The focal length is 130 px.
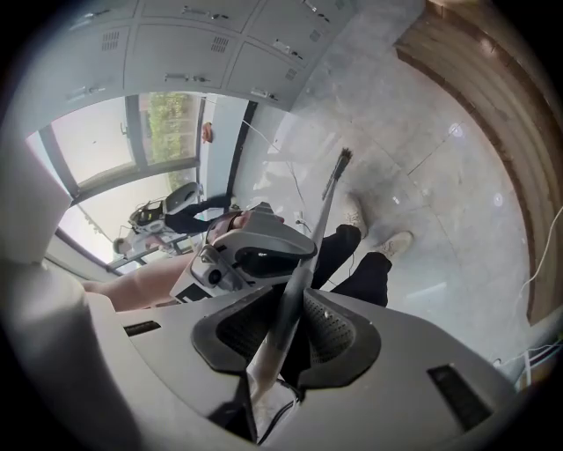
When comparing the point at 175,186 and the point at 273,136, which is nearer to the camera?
the point at 273,136

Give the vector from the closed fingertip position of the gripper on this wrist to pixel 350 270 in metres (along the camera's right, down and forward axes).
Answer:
(0.463, 0.266, 0.744)

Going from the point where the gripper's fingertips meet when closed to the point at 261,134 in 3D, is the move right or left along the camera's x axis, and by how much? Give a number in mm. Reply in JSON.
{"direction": "left", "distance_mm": 203}

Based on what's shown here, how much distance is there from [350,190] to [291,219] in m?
0.54

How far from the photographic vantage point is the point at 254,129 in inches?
42.84

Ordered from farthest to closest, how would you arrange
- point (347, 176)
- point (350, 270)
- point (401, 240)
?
point (350, 270), point (347, 176), point (401, 240)

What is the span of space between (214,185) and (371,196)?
1648 mm

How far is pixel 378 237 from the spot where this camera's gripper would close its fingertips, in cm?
77.2

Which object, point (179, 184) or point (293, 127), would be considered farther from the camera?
point (179, 184)

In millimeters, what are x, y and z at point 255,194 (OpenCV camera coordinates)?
(-320, -333, 1393)

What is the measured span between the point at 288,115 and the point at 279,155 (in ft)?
1.01

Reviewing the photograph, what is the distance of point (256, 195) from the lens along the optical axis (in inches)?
54.79

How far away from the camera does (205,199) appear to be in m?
1.65

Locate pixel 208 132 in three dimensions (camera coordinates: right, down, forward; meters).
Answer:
(-0.694, -0.832, 0.957)

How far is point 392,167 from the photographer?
509 mm

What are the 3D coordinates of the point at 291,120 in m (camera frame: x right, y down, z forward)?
(0.045, -0.743, 0.801)

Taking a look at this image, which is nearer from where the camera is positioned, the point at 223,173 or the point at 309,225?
the point at 309,225

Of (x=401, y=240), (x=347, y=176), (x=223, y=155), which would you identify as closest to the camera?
(x=401, y=240)

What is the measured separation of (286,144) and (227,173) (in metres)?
0.92

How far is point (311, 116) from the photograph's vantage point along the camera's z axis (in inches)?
27.36

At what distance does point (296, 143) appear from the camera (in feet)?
2.80

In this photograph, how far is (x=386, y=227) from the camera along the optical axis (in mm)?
619

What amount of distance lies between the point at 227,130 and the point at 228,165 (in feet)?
1.41

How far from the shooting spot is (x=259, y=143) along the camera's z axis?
111.1 centimetres

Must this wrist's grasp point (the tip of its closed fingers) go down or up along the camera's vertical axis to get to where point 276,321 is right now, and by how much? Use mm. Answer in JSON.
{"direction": "down", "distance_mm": 27}

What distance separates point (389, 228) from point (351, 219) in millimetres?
219

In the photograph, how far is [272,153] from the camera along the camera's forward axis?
1.04 metres
